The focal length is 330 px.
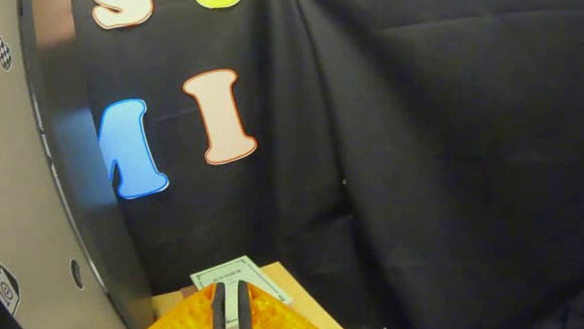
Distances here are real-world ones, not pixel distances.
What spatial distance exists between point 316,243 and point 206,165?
1.605ft

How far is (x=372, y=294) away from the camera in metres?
1.070

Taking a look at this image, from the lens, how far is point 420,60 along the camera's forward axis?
76.7 centimetres

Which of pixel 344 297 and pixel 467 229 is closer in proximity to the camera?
pixel 467 229

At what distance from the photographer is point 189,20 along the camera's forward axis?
0.859m

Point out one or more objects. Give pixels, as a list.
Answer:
- green book [235,275]

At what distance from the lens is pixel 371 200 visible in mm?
1002

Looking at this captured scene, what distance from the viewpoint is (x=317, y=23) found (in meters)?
0.942

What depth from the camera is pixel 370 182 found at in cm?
98.9

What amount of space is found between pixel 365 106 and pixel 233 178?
1.528 feet

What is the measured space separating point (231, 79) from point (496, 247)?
0.960 m

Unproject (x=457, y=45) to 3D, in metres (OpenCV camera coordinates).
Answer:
(0.432, -0.323, 0.682)

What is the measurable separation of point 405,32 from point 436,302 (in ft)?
3.015

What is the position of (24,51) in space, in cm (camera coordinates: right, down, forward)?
(-32.6, -16.2, 27.4)

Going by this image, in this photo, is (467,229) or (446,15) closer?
(446,15)

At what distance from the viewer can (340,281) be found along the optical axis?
1.123 meters

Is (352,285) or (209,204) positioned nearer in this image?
(209,204)

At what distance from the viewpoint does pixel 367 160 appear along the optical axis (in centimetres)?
97.6
